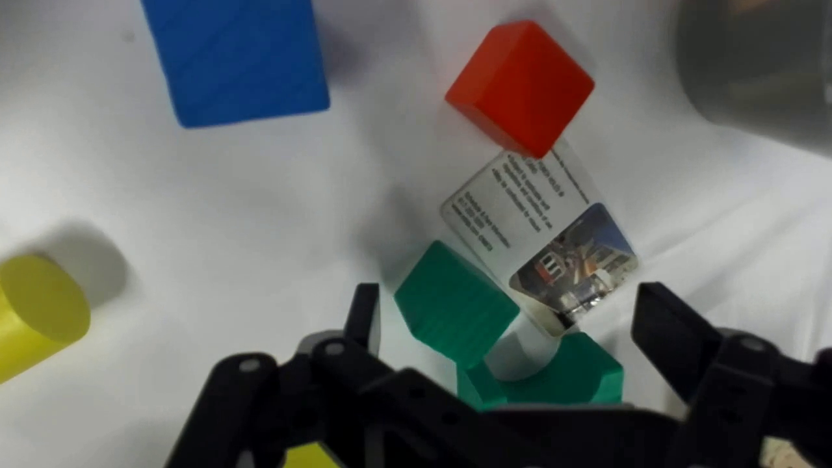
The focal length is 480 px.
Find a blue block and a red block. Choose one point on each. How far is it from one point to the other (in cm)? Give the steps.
Blue block: pixel (240, 58), depth ≈ 9.2 cm
Red block: pixel (523, 88), depth ≈ 13.8 cm
Gap across the image ≈ 6.5 cm
Depth gap = 13.8 - 9.2 = 4.6 cm
Straight-line distance = sqrt(gap across the image^2 + depth gap^2) = sqrt(6.5^2 + 4.6^2) = 8.0 cm
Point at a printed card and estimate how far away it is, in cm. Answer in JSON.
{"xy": [519, 214], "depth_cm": 18.4}
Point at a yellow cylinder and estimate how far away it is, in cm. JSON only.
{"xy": [42, 305], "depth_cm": 13.6}
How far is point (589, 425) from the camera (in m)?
0.092
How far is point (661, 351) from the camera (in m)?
0.143
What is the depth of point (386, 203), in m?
0.170
